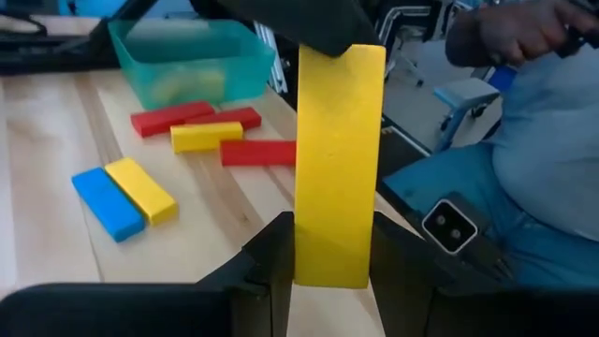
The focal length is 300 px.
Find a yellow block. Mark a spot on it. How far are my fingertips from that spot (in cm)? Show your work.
Where the fingertips would meet: pixel (330, 224), depth ≈ 11.0 cm
Yellow block: pixel (339, 160), depth ≈ 8.8 cm
Forward = object depth - fingertip depth = 8.8 - 11.0 = -2.2 cm
Right of the fingertips ≈ 0.1 cm
Down from the fingertips ≈ -2.2 cm
Total distance = sqrt(forward^2 + right^2 + down^2) = sqrt((-2.2)^2 + 0.1^2 + (-2.2)^2) = 3.1 cm
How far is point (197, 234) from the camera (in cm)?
26.1
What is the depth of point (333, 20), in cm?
7.2
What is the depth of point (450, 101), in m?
0.779
